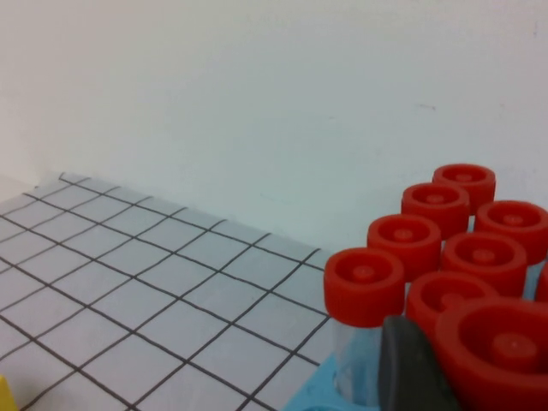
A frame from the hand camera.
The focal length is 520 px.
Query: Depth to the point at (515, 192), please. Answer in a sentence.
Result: The depth of the point at (515, 192) is 0.293 metres.
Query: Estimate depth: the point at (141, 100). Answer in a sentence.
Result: By my estimate, the point at (141, 100) is 0.421 metres from the camera.
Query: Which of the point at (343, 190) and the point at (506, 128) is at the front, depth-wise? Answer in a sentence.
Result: Comparing how far the point at (343, 190) and the point at (506, 128) are from the camera, the nearer is the point at (506, 128).
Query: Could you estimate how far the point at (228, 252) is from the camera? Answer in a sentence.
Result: Seen from the camera, the point at (228, 252) lies at a depth of 0.407 metres.
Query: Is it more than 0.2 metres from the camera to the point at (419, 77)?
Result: Yes.
